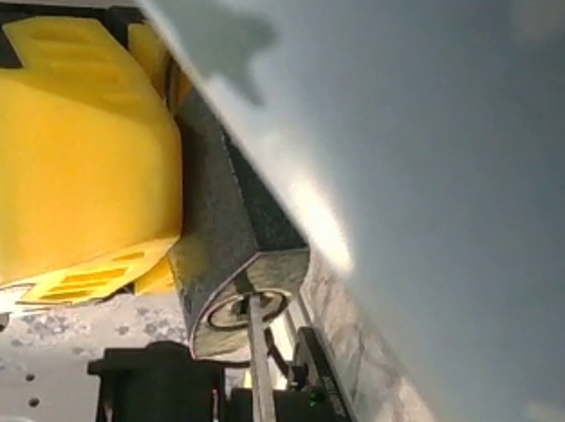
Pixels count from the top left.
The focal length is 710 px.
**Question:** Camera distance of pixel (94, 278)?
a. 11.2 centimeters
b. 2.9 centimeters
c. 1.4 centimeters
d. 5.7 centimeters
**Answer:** a. 11.2 centimeters

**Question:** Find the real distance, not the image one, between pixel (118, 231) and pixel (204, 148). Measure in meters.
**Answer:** 0.018 meters

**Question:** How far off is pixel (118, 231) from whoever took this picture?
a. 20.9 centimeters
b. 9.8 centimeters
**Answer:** b. 9.8 centimeters

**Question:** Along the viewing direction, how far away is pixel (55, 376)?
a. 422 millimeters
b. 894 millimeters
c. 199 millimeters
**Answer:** a. 422 millimeters

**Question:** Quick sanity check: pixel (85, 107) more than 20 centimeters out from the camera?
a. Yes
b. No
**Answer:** b. No

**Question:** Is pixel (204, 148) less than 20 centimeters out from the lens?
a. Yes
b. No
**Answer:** a. Yes

